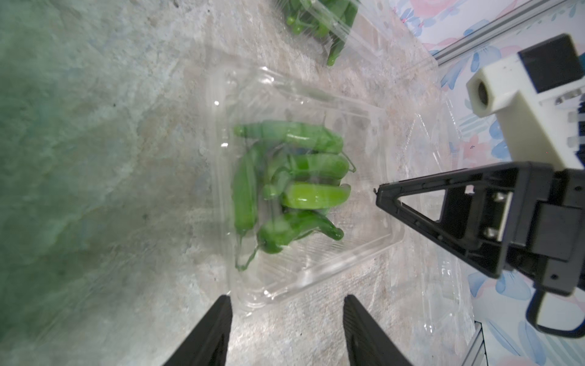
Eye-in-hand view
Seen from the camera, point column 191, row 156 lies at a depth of 0.151m.
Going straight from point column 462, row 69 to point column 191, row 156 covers 0.782m.
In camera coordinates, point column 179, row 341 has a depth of 0.133m.
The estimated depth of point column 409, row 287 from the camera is 0.331m.
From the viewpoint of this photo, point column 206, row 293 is 0.146m away.
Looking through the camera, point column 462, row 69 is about 0.589m away.
